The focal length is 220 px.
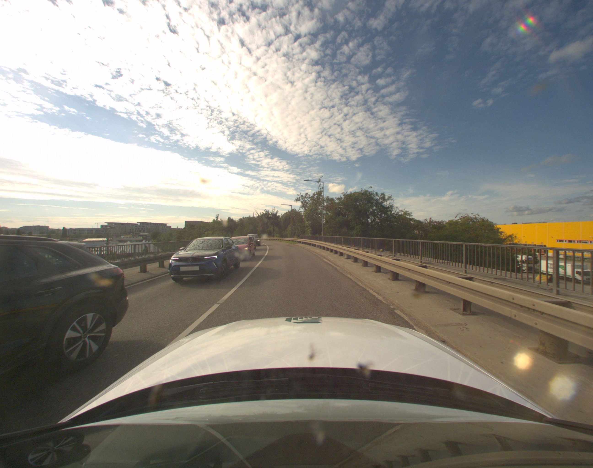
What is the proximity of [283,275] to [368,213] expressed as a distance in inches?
996

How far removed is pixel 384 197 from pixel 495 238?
1655cm

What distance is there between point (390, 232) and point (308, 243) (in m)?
10.9

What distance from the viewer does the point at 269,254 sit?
16273 mm

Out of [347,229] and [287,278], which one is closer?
[287,278]

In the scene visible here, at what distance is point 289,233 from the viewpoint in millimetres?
64341

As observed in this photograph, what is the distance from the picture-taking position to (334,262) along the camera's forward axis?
10728mm

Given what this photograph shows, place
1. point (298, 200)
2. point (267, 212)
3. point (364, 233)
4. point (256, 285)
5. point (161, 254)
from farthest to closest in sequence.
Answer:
point (267, 212), point (298, 200), point (364, 233), point (161, 254), point (256, 285)

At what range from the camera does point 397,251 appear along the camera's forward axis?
11953mm

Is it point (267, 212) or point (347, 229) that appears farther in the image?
point (267, 212)

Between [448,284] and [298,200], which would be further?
[298,200]

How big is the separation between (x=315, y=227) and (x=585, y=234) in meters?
102

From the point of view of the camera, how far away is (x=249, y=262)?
12270 mm

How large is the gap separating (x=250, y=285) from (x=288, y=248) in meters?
14.6

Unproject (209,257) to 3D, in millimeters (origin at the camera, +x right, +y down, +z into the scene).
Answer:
(-3067, 825, 7478)

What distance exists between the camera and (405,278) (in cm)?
640

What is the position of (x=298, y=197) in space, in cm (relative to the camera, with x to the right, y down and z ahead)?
(-42, -694, 4415)

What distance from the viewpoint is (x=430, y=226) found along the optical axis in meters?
38.8

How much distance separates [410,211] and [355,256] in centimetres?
3962

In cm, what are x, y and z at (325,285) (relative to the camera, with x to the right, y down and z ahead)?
(72, 150, 635)

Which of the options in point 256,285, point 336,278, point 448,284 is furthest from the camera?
point 336,278

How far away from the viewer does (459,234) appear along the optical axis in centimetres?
3127

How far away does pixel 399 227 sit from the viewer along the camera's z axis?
30590 millimetres
